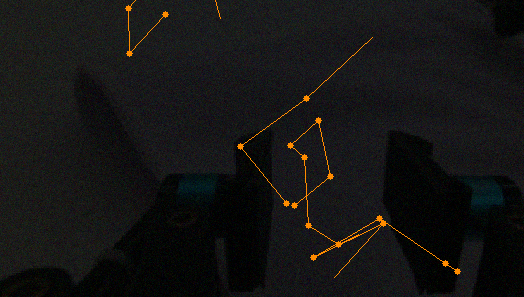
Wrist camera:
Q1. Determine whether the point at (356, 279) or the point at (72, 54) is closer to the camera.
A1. point at (356, 279)

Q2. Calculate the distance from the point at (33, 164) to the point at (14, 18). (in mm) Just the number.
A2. 111

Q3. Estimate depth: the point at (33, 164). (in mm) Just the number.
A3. 148

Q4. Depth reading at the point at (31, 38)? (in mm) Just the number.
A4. 201

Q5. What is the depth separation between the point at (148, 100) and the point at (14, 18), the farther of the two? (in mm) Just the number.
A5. 68

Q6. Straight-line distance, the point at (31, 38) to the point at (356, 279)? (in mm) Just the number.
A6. 205

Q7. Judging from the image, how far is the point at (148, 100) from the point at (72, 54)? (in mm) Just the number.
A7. 86

